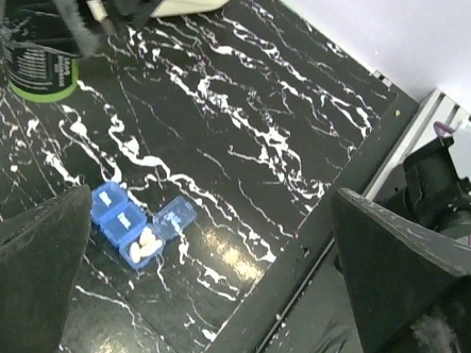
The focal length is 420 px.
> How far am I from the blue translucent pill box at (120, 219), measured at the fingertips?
About 26.7 cm.
